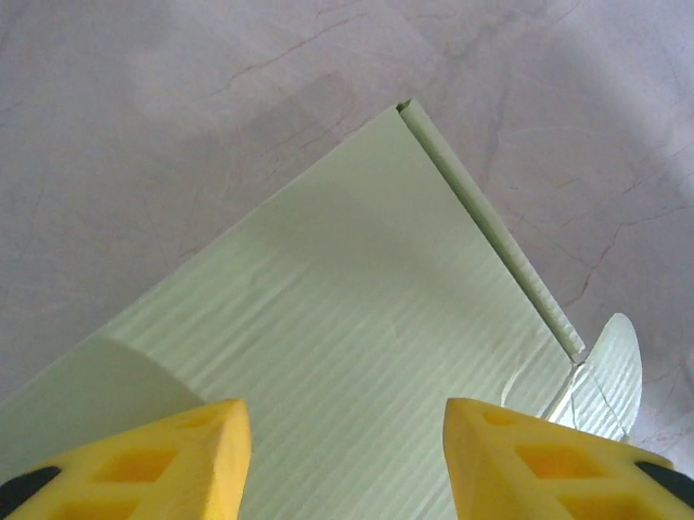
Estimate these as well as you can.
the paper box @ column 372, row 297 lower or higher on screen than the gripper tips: higher
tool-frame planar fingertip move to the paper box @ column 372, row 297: right 7 millimeters; up 16 millimeters
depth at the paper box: 110 millimeters
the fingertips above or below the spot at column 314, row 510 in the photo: above
